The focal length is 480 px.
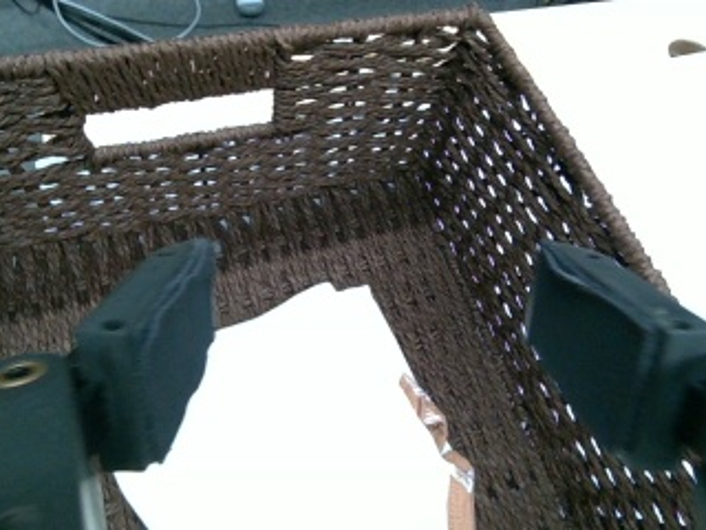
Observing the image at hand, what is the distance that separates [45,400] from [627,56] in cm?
51.6

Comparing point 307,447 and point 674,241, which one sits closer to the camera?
point 307,447

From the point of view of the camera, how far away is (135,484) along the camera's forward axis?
0.632 feet

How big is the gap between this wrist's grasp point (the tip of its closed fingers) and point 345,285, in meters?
0.153

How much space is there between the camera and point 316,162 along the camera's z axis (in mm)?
262

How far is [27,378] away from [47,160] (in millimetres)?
166

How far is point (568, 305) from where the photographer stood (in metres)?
0.086

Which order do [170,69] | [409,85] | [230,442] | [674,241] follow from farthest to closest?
[674,241] → [409,85] → [230,442] → [170,69]

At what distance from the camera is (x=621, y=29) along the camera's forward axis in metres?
0.452

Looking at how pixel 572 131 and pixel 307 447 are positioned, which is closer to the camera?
pixel 307 447

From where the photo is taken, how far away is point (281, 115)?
220 mm

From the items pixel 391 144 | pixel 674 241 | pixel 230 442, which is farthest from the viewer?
pixel 674 241

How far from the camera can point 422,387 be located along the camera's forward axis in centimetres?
24.9

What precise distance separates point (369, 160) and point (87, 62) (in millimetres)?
154

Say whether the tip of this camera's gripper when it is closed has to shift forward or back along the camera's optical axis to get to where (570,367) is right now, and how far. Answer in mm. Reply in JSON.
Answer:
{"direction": "back", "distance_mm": 26}

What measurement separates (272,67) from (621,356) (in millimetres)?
171

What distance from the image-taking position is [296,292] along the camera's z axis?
0.848ft

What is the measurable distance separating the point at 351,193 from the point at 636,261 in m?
0.169

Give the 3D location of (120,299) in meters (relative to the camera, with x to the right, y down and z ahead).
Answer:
(-0.039, 0.006, 0.079)

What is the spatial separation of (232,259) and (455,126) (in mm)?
137

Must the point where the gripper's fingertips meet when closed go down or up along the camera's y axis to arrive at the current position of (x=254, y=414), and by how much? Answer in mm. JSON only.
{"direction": "down", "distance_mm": 60}

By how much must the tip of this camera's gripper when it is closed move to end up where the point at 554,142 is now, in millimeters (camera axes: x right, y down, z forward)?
(70, -53, 72)

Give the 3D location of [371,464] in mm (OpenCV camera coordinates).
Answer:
(8, 87, 208)

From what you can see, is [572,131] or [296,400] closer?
[296,400]

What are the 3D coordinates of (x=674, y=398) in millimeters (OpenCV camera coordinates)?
(47, 20, 72)

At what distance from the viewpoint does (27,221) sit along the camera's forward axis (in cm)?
22.2

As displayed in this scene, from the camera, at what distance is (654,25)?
462 millimetres
